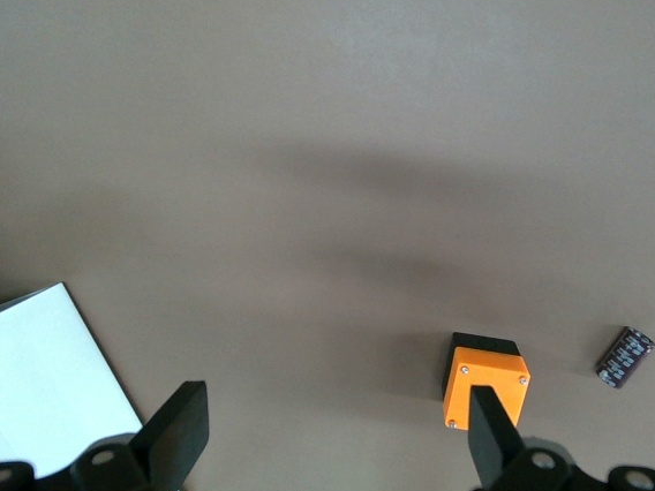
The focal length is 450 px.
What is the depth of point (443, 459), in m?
0.547
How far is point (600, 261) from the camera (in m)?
0.457
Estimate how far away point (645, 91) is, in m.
0.407
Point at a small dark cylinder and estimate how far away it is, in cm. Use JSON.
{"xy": [624, 356], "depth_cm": 46.4}
